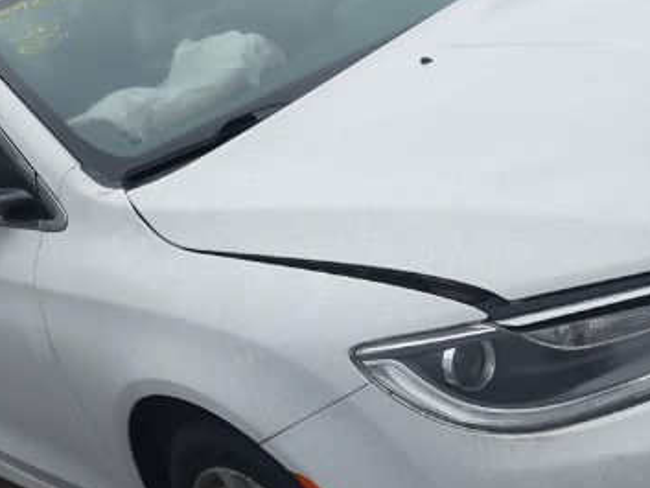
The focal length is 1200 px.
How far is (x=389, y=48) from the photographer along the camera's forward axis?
269 cm

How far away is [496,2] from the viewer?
2.79 m

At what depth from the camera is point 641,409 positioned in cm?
175

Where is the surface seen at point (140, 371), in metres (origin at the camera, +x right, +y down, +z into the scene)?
(-0.35, 0.25, 2.34)

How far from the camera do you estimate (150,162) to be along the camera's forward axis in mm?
2545

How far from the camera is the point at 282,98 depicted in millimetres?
2667

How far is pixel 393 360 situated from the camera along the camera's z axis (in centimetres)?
190

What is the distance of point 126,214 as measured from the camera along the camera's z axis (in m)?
2.43

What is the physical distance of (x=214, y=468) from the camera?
2.33 m

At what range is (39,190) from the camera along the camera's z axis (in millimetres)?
2667

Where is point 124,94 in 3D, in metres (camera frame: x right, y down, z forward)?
(-0.44, -0.33, 2.78)
